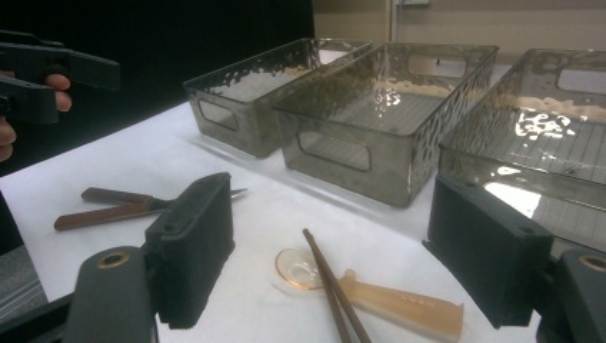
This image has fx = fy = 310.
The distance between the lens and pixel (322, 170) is 32.3 cm.
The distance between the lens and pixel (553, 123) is 36.2 cm.
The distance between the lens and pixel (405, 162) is 25.3 cm.
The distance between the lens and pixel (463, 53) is 41.2 cm.
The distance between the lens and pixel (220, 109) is 39.1 cm.
